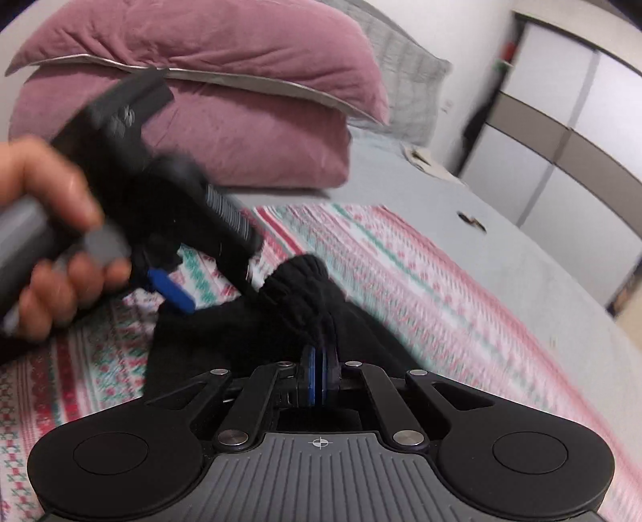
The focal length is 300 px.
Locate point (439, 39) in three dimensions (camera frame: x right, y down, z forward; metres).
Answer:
(0.617, -1.277, 1.142)

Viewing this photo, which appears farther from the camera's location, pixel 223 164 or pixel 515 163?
pixel 515 163

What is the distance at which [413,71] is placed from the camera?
1.162m

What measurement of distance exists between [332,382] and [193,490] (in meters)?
0.063

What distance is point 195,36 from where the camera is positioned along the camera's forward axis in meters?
0.236

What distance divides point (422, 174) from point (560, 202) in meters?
1.164

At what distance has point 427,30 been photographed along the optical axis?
107.0cm

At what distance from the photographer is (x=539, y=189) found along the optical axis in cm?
155.4

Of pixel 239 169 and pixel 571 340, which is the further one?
pixel 571 340

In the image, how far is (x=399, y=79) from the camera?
3.737 ft

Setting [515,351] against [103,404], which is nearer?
[103,404]

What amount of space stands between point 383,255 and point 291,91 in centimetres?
28.1

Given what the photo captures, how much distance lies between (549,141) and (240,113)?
80.94 inches

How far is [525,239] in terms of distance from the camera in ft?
3.471

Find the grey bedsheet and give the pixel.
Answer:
[534,257]

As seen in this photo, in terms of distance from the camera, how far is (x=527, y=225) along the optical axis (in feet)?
5.464

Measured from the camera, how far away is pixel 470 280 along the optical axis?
0.508m

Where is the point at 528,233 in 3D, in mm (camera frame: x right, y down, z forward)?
(1376, -302, 1666)
